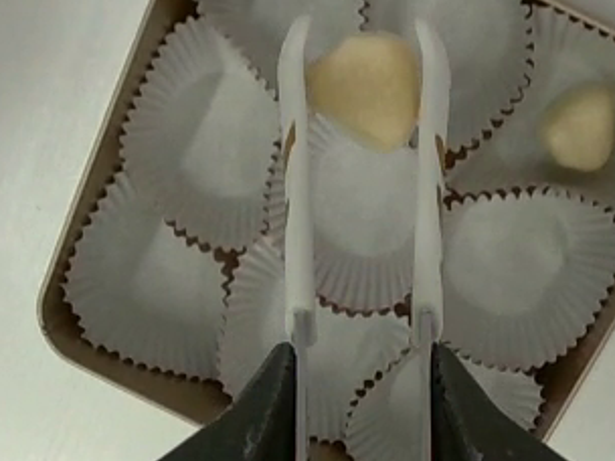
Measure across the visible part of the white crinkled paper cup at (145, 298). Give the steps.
Real size ≈ 5.2 cm
Edge pixels: (101, 347), (193, 245)
Size in the image = √((193 − 101)² + (347 − 245)²) = 137 px
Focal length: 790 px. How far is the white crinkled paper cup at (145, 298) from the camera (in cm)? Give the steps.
Depth = focal length × real size / size in the image = 790 × 5.2 / 137 = 30.0 cm
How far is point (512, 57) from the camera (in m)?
0.270
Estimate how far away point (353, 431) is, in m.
0.309
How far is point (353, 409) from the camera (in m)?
0.308
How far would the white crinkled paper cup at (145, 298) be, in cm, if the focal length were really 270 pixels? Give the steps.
Depth = focal length × real size / size in the image = 270 × 5.2 / 137 = 10.2 cm
